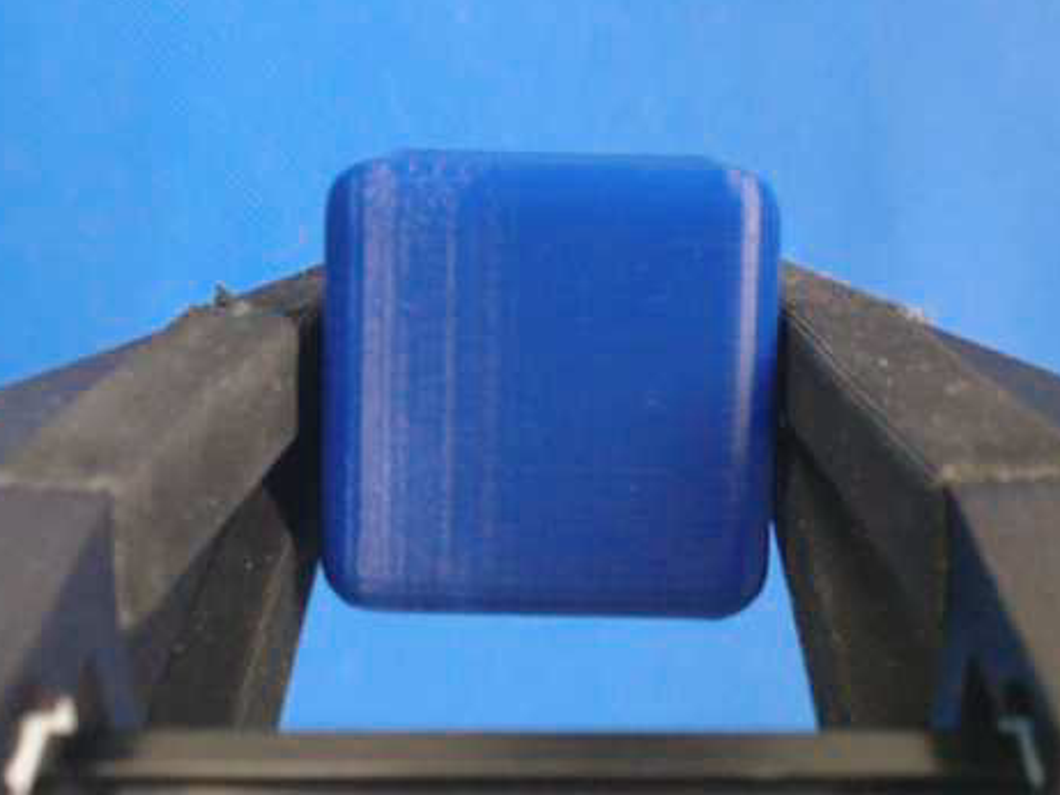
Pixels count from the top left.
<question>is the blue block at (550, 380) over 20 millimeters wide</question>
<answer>Yes</answer>
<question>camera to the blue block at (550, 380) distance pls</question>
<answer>About 12.6 centimeters from the camera.</answer>
